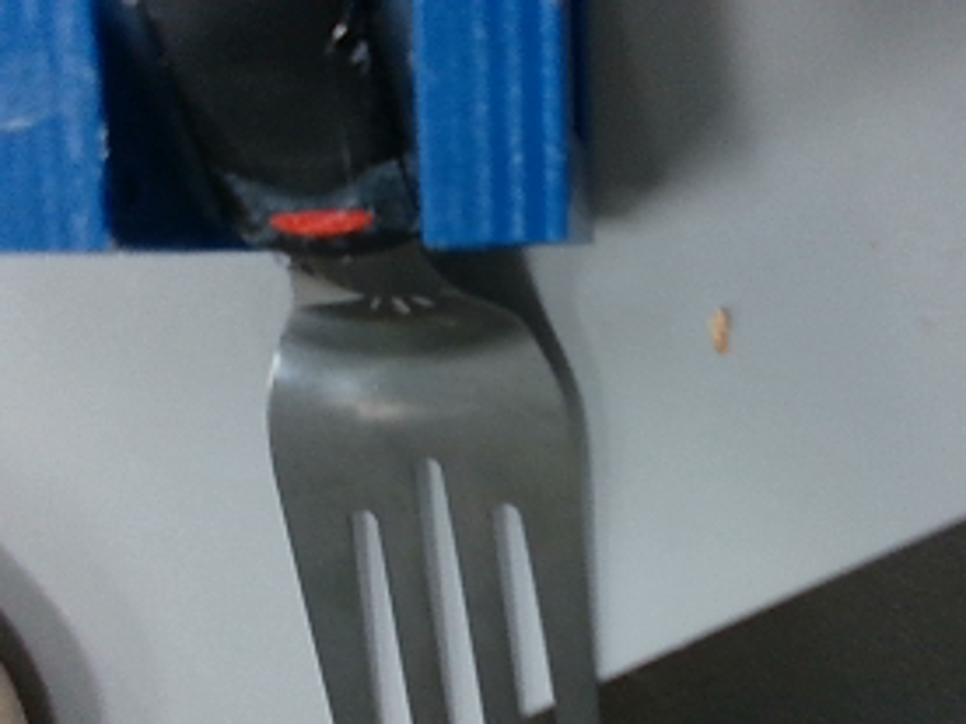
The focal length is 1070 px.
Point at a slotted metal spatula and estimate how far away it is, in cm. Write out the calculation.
Position in the image: (425, 428)
Edge pixels: (269, 433), (543, 359)
Size in the image = √((543 − 269)² + (433 − 359)²) = 284 px
Real size ≈ 3.9 cm
Depth = focal length × real size / size in the image = 1070 × 3.9 / 284 = 14.7 cm
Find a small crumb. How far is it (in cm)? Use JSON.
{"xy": [722, 323], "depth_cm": 14.0}
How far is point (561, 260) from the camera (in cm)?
13.7
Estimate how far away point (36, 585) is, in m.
0.163
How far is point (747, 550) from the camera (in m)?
0.153
